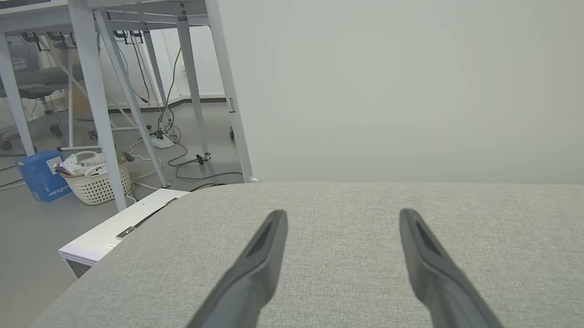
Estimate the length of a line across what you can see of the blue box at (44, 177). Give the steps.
Real size ≈ 22.5 cm
Endpoints: (36, 153), (53, 199)
Apparent size = √((53 − 36)² + (199 − 153)²) = 49 px
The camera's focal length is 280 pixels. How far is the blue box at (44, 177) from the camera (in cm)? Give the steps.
Distance = focal length × real size ÷ apparent size = 280 × 22.5 ÷ 49 = 128.6 cm
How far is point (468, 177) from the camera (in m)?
0.68
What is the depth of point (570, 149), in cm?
60.8
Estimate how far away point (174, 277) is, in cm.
30.0
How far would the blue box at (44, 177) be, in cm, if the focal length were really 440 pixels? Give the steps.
Distance = focal length × real size ÷ apparent size = 440 × 22.5 ÷ 49 = 202.0 cm
